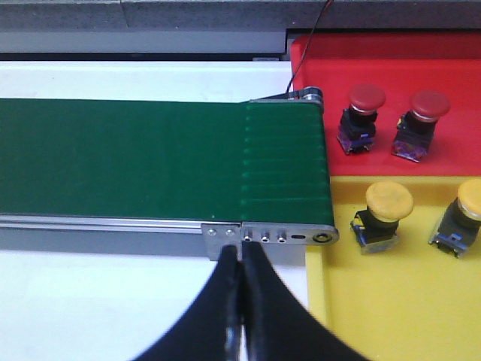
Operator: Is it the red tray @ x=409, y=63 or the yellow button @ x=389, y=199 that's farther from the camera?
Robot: The more distant is the red tray.
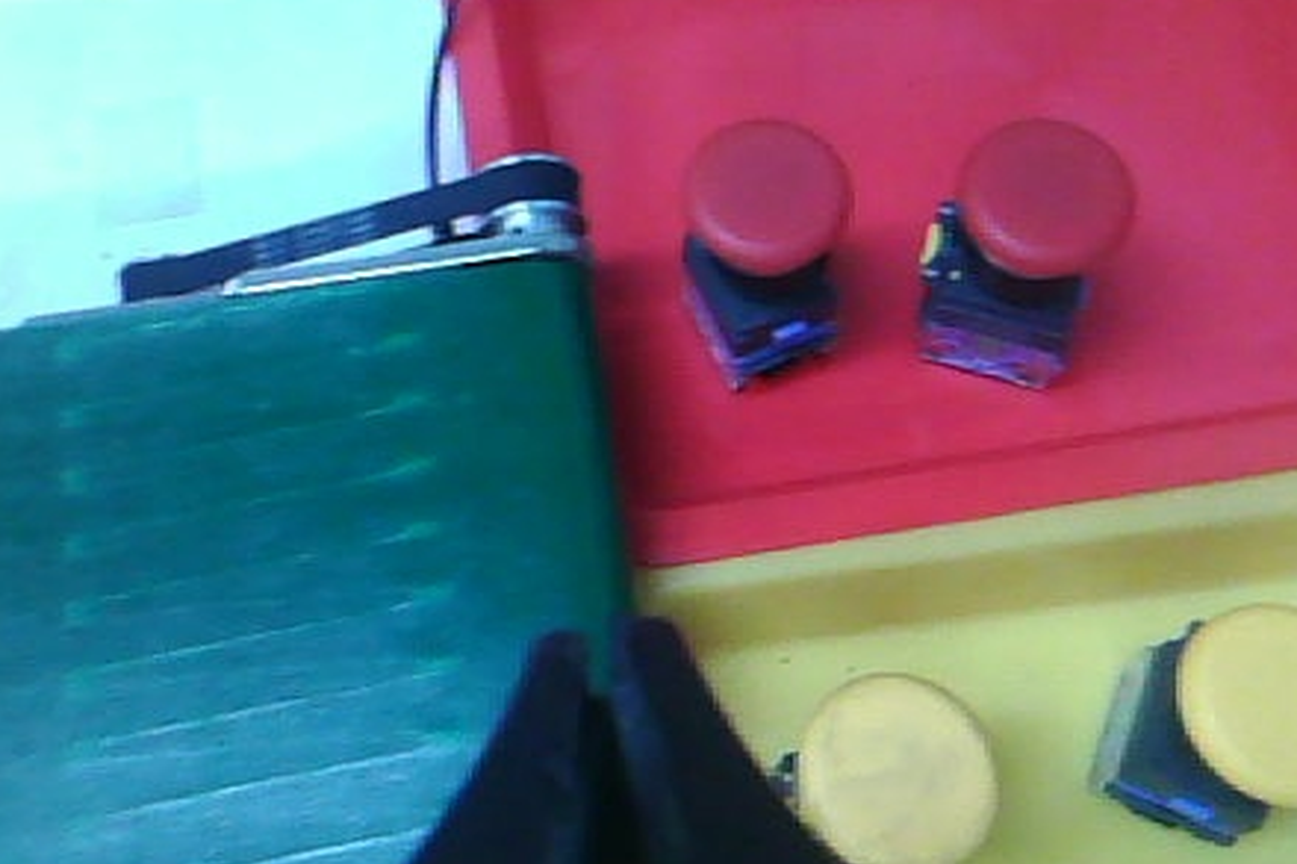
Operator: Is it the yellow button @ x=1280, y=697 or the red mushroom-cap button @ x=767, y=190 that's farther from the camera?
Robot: The more distant is the red mushroom-cap button.
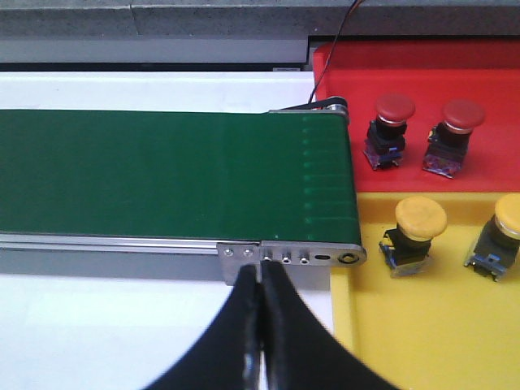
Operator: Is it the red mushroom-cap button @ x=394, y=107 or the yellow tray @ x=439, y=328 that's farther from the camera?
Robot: The more distant is the red mushroom-cap button.
